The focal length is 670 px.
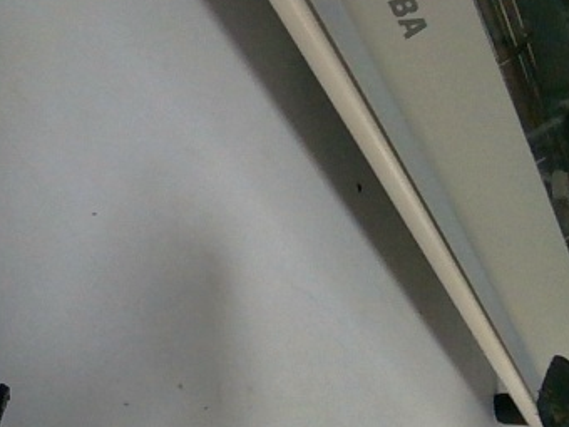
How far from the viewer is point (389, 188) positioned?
0.694 feet

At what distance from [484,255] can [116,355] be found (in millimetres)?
138

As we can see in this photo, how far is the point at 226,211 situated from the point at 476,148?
0.071 meters

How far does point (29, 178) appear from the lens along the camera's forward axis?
12.5cm

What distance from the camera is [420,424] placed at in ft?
0.942

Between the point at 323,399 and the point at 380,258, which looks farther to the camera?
the point at 380,258

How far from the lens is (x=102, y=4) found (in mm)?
156

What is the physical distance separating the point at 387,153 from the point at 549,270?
0.074 meters

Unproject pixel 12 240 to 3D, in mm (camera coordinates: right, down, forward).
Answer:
(-50, 5, 118)

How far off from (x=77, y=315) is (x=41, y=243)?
0.016 metres

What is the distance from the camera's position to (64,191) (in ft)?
0.434

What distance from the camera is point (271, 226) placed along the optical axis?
0.677 ft

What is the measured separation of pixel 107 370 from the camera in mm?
134

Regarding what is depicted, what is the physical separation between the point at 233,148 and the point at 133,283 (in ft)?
0.209

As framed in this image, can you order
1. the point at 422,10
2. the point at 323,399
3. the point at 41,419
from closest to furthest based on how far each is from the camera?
the point at 41,419 → the point at 422,10 → the point at 323,399

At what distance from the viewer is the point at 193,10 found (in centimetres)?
19.1

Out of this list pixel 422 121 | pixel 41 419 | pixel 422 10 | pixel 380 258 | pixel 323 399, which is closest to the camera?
pixel 41 419

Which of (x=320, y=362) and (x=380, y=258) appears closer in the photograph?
(x=320, y=362)

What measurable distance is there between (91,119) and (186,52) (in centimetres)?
4.8

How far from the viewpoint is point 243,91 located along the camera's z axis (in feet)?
0.681

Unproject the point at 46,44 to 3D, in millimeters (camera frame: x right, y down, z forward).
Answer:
(-50, -35, 136)

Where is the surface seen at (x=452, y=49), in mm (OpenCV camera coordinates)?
(40, -40, 171)

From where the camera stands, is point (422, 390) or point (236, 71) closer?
point (236, 71)
